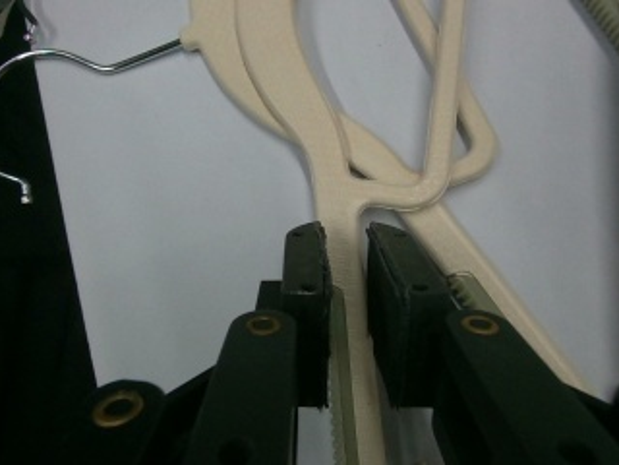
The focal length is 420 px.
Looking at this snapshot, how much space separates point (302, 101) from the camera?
0.345 ft

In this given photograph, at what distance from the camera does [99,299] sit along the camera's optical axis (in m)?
0.118

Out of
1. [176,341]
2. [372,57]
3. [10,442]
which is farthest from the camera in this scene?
[10,442]

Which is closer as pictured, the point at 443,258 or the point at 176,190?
the point at 443,258

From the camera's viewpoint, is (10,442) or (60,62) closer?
(60,62)

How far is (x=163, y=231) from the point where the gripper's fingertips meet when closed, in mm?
52

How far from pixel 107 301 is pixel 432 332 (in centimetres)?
9.0

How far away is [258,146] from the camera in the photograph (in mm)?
109

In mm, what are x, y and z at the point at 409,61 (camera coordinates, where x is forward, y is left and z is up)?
(129, -31, 53)

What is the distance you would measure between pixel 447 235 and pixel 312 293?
3.9 cm

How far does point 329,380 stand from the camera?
86mm

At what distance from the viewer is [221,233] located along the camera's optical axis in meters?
0.102

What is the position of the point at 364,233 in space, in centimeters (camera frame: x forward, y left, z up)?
(9.9, -1.3, 0.0)

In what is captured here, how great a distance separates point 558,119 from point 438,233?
2.31 inches

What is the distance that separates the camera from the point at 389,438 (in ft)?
0.283

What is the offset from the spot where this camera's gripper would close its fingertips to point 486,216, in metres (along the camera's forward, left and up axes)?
(0.001, -0.039, 0.011)

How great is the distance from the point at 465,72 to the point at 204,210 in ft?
0.285

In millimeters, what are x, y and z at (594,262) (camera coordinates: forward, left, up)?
(107, -73, -8)

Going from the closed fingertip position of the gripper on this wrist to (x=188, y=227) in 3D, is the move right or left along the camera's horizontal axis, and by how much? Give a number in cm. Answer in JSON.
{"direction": "left", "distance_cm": 4.1}

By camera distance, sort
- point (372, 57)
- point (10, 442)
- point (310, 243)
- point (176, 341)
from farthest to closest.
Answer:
1. point (10, 442)
2. point (372, 57)
3. point (176, 341)
4. point (310, 243)

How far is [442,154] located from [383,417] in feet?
0.195

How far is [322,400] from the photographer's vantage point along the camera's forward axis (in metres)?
0.077

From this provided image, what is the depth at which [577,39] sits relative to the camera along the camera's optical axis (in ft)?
0.410

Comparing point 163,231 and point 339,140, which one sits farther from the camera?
point 163,231

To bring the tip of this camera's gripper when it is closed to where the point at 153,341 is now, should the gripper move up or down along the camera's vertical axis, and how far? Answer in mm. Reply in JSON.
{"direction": "down", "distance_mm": 23}

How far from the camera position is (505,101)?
12.2cm

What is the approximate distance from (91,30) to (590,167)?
16.4 centimetres
